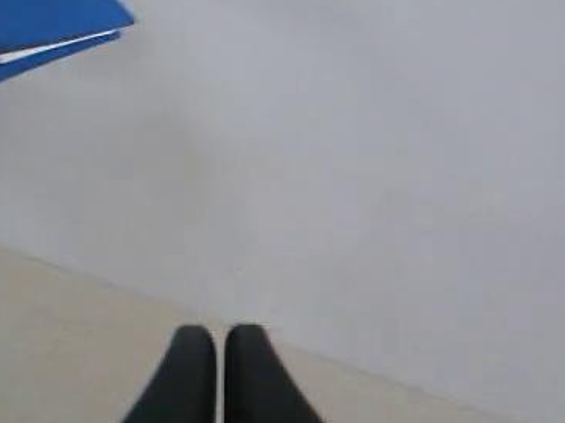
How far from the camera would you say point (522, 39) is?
62.4 cm
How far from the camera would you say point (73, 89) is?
75.1 cm
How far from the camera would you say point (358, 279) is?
71.6 cm
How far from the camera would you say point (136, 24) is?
71.6 cm
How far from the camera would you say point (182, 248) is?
76.2 cm
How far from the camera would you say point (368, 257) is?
70.9 cm
